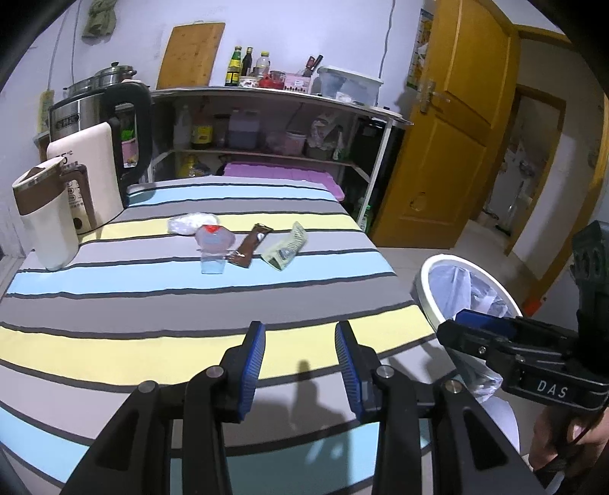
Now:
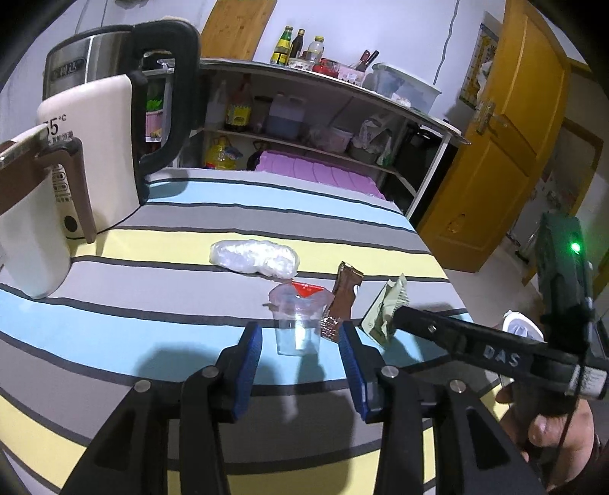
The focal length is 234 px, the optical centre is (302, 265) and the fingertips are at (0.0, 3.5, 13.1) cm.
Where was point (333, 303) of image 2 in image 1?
[241, 246]
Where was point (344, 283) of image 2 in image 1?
[253, 235]
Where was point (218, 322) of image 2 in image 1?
[168, 259]
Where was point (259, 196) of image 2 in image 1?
[206, 192]
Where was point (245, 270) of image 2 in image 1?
[187, 232]
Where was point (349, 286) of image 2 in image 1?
[256, 236]
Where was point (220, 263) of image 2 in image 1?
[172, 230]
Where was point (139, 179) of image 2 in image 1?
[121, 191]
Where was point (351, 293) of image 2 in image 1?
[256, 239]
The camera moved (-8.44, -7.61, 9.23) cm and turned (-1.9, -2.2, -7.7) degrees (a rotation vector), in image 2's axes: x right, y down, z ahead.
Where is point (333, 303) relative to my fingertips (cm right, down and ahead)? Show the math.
Match in image 1: (241, 246)
Lens distortion: small
Corrected for the turn = (241, 246) rotated by (1.9, 2.2, 7.7) degrees = (254, 231)
Parallax in x = 254 − 333 = -79 px
Pixels from centre = 254 − 302 = -48 px
Depth = (focal length × move right − pixels from centre × move ahead) / parallax = (234 × (-8.44) − (-48) × 9.23) / (-79) = (-1974.96 − (-443.04)) / (-79) = -1531.92 / (-79) = 19.4 cm
Right of the camera = (x − centre x) × depth / focal length = (333 − 302) × 19.4 / 234 = 2.6 cm
Down from the camera = (y − centre y) × depth / focal length = (303 − 265) × 19.4 / 234 = 3.2 cm
From the fingertips = (right, down, depth) − fingertips = (2.6, 3.2, 19.4) − (0.0, 3.5, 13.1) = (2.6, -0.3, 6.3) cm
Between the fingers? no
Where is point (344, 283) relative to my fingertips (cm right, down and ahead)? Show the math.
Match in image 1: (253, 235)
Lens distortion: small
Corrected for the turn = (253, 235) rotated by (1.9, 2.2, 7.7) degrees = (267, 222)
Parallax in x = 267 − 344 = -77 px
Pixels from centre = 267 − 302 = -35 px
Depth = (focal length × move right − pixels from centre × move ahead) / parallax = (234 × (-8.44) − (-35) × 9.23) / (-77) = (-1974.96 − (-323.05)) / (-77) = -1651.91 / (-77) = 21.5 cm
Right of the camera = (x − centre x) × depth / focal length = (344 − 302) × 21.5 / 234 = 3.9 cm
Down from the camera = (y − centre y) × depth / focal length = (283 − 265) × 21.5 / 234 = 1.7 cm
From the fingertips = (right, down, depth) − fingertips = (3.9, 1.7, 21.5) − (0.0, 3.5, 13.1) = (3.9, -1.8, 8.4) cm
Between the fingers? no
